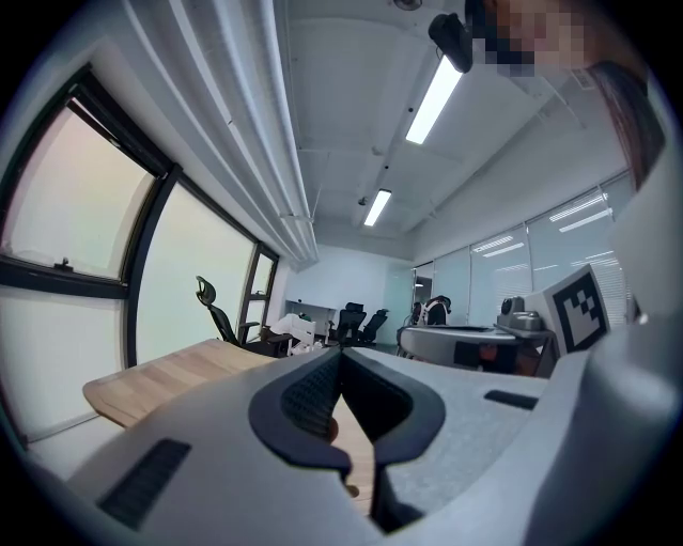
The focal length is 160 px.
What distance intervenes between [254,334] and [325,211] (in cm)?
341.8

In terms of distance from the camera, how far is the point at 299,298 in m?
3.945

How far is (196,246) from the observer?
1165 mm

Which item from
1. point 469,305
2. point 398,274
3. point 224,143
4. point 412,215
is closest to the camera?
point 224,143

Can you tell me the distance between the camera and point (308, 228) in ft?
7.271

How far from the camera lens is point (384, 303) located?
13.580ft

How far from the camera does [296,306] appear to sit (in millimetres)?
3856

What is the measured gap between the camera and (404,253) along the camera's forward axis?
4.534m

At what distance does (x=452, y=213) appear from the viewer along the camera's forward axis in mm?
2932

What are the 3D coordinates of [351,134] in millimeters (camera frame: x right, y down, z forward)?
(139, -1928, 1804)

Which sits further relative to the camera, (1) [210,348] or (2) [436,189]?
(2) [436,189]

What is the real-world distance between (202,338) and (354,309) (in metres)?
2.326

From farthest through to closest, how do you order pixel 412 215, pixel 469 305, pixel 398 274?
pixel 398 274 > pixel 412 215 > pixel 469 305

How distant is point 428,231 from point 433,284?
1449 millimetres

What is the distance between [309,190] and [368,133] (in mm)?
1797

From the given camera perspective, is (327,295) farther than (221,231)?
Yes

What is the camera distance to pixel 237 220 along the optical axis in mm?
1636

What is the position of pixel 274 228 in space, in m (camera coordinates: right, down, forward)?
(-0.975, -0.650, 2.175)

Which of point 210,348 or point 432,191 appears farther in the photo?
point 432,191

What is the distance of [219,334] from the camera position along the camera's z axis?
1697mm

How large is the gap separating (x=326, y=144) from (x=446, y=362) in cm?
277.7

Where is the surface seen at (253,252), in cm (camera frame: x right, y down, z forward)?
(-135.4, -31.2, 228.8)

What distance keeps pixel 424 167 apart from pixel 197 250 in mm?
3401
